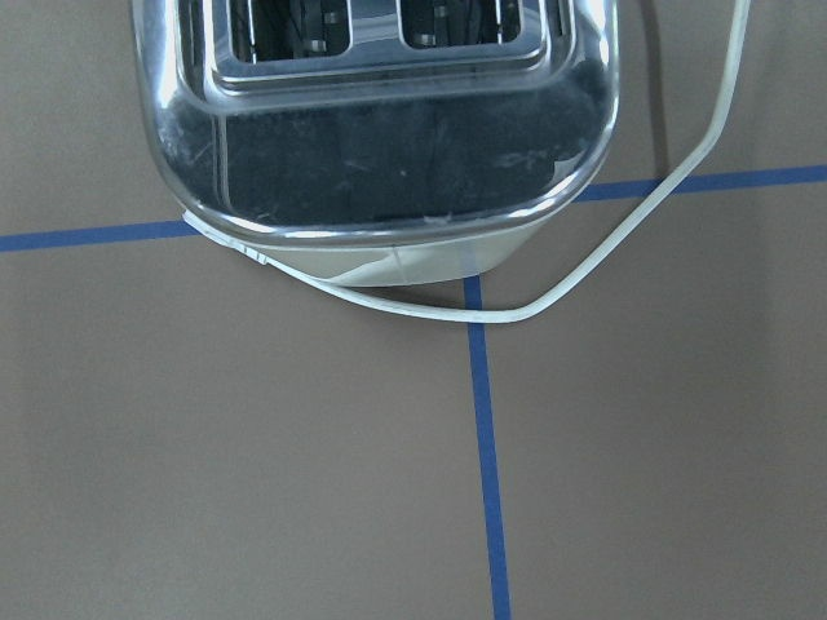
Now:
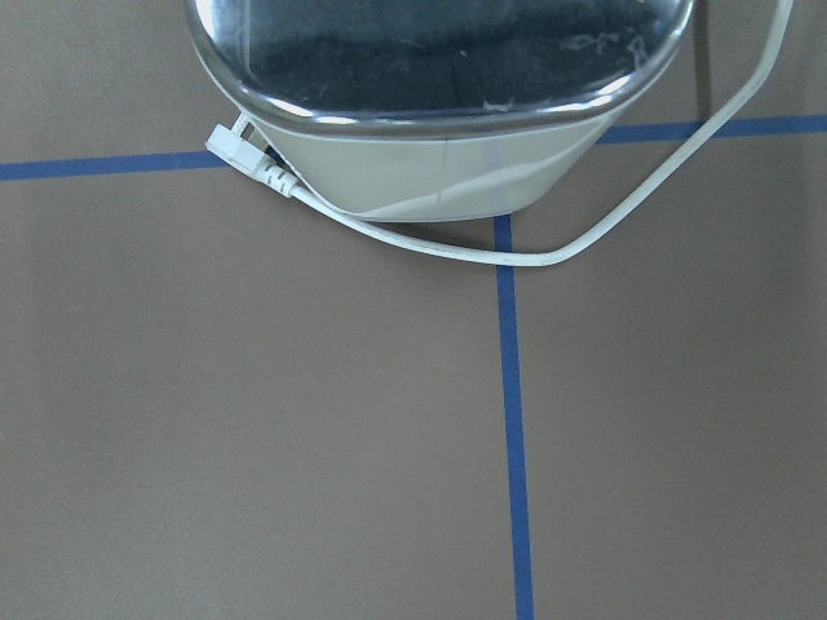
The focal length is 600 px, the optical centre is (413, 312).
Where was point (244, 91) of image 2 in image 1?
[201, 207]
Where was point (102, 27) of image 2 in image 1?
[83, 104]
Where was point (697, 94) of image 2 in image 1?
[654, 155]
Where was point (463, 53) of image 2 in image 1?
[403, 173]
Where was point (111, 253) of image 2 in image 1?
[95, 321]
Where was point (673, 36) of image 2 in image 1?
[598, 150]
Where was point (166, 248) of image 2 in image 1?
[147, 314]
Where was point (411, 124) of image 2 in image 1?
[358, 235]
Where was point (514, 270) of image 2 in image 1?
[485, 326]
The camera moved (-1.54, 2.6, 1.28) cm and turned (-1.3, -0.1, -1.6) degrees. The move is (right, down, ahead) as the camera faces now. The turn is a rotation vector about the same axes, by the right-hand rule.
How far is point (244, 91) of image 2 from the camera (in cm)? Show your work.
Match in image 1: (201, 207)
Lens distortion: small
With the camera's turn undone = (201, 207) rotated by (1.3, 0.1, 1.6) degrees = (204, 187)
Parallax in y = 187 - 91 = 96 px
Pixels from centre = 187 - 312 = -125 px
Depth = (focal length * move down - pixels from centre * move ahead) / parallax = (600 * 2.6 - (-125) * 1.28) / 96 = (1560 - (-160)) / 96 = 1720 / 96 = 17.9 cm
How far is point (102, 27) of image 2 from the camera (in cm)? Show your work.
Match in image 1: (83, 104)
Lens distortion: small
With the camera's turn undone = (83, 104) rotated by (1.3, 0.1, 1.6) degrees = (88, 80)
Parallax in y = 80 - 27 = 53 px
Pixels from centre = 80 - 312 = -232 px
Depth = (focal length * move down - pixels from centre * move ahead) / parallax = (600 * 2.6 - (-232) * 1.28) / 53 = (1560 - (-296.96)) / 53 = 1856.96 / 53 = 35.0 cm
